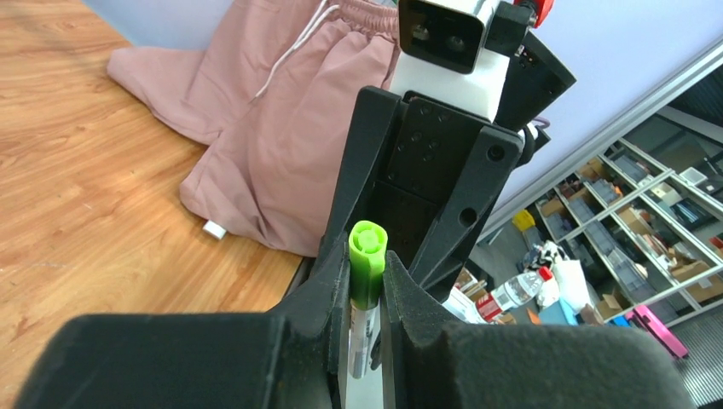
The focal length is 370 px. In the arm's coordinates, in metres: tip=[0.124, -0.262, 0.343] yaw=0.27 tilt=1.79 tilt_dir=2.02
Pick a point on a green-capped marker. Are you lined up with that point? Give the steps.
Green-capped marker: at (367, 256)
Going straight down, the gripper lands: below the picture
Gap right in the picture ≈ -0.014 m
Gap up in the picture ≈ -0.028 m (measured in the arm's xy plane; from this camera angle, the point appears above the landing spot)
Picture right, in the arm's axes = (cos(yaw), sin(yaw)) = (cos(0.27), sin(0.27)) = (0.964, 0.267)
Picture up, in the arm's axes = (-sin(yaw), cos(yaw)) = (-0.267, 0.964)
Move = gap right × picture right + gap up × picture up = -0.014 × (0.964, 0.267) + (-0.028) × (-0.267, 0.964) = (-0.006, -0.031) m
Target = tip + move = (0.124, -0.262) + (-0.006, -0.031) = (0.118, -0.293) m
Distance to move = √((-0.006)² + (-0.031)²) = 0.032 m
Lined up (within 0.02 m)? 0.032 ≥ 0.02, so no
